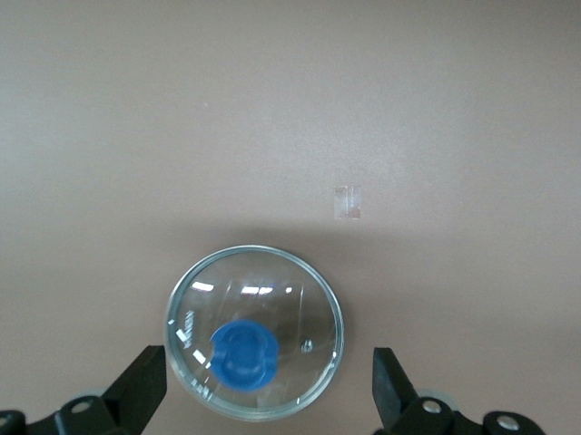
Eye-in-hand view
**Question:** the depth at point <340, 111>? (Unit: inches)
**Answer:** 12.5 inches

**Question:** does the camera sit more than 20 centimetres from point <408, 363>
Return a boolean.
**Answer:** True

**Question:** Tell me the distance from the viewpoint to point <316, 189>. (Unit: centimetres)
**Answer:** 32.6 centimetres

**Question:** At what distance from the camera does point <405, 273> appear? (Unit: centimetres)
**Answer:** 32.8 centimetres

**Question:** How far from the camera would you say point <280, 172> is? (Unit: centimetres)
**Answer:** 32.7 centimetres

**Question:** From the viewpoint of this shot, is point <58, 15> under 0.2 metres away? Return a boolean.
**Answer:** False

